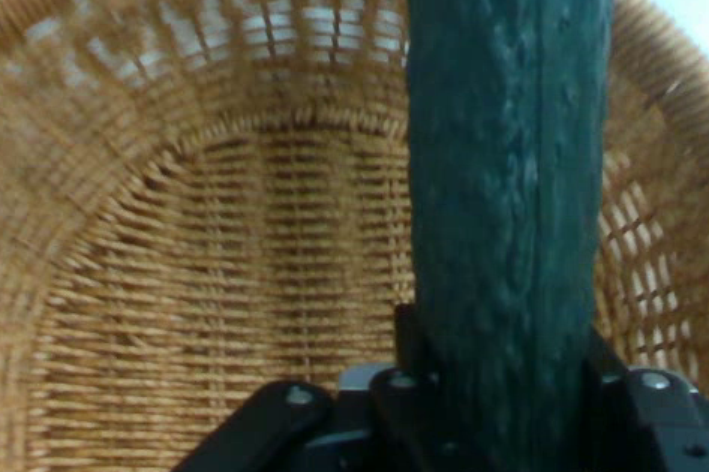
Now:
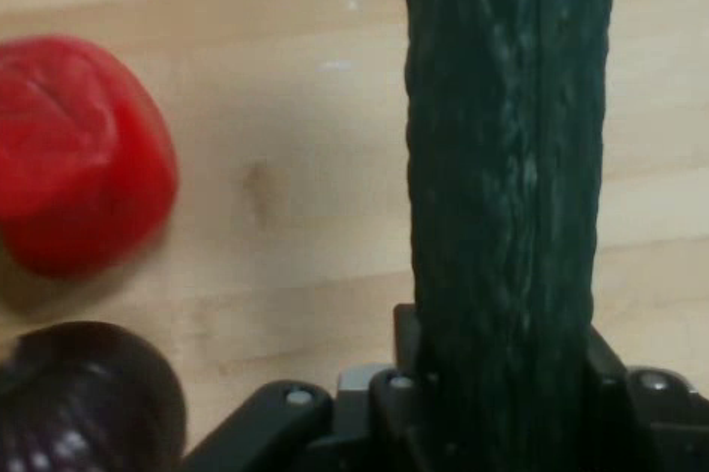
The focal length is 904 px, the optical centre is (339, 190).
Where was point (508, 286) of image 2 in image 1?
moved
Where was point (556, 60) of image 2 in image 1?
moved
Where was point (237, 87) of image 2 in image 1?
out of view
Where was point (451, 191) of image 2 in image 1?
moved
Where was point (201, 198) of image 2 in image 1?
out of view
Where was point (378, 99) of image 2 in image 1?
out of view
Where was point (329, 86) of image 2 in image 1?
out of view
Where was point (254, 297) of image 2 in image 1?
out of view
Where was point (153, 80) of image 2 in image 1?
out of view
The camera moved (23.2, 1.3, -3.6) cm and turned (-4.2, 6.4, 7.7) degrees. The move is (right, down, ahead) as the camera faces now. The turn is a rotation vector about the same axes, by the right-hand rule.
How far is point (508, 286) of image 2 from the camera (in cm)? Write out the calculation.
Match in image 1: it moved, so can't triangulate
Depth by eye: about 13.7 cm
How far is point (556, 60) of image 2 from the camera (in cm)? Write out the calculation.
Match in image 1: it moved, so can't triangulate
Depth by eye: about 13.0 cm
